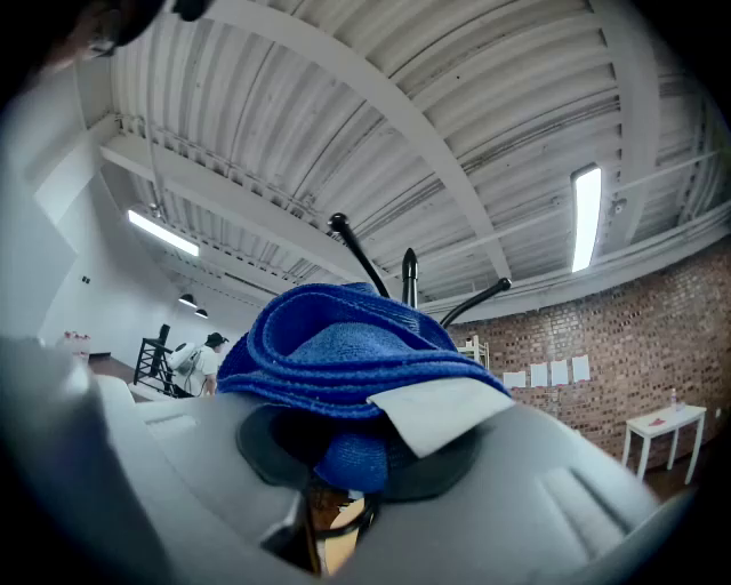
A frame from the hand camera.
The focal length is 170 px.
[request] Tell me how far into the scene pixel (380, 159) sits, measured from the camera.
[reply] About 1.08 meters.
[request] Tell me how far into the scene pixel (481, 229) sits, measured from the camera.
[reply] About 1.20 meters.
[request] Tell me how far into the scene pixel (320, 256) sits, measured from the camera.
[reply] About 1.81 meters.
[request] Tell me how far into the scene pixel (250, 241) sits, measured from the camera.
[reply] About 2.20 meters.
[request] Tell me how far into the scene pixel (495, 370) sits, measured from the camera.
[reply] About 1.75 meters.
